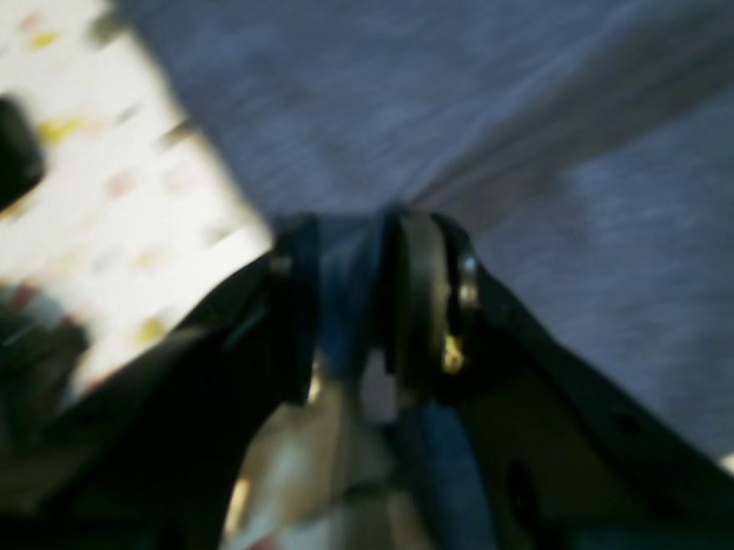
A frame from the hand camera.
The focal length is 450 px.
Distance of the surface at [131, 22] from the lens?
Approximately 15.2 cm.
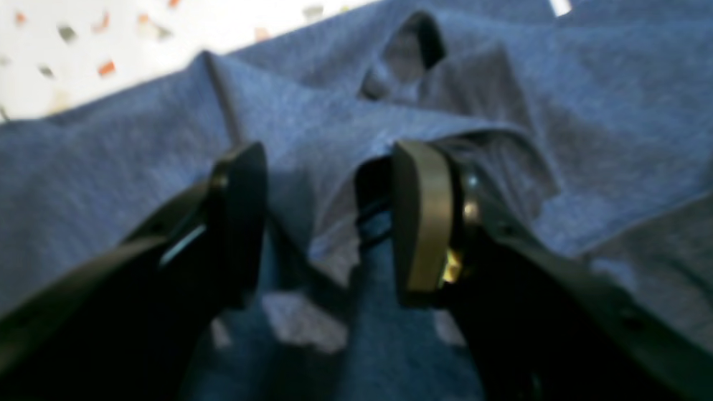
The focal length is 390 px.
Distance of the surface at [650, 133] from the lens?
Approximately 15.7 cm.
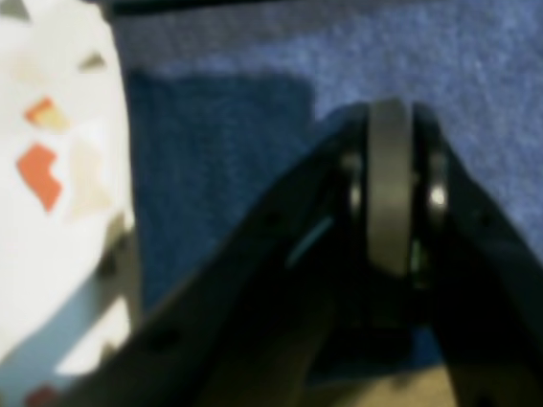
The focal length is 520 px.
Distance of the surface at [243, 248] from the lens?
Approximately 8.3 cm.
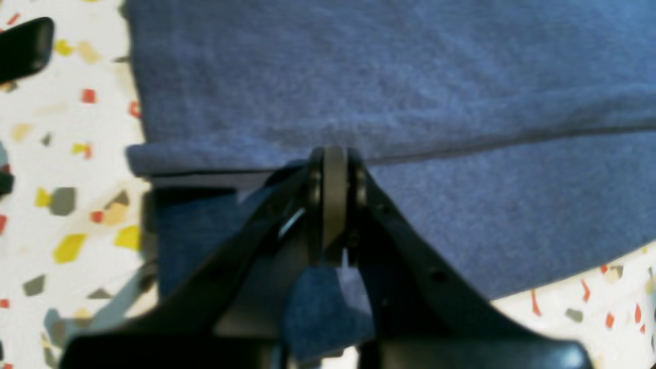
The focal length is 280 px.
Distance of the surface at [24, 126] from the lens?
Approximately 13.1 cm.
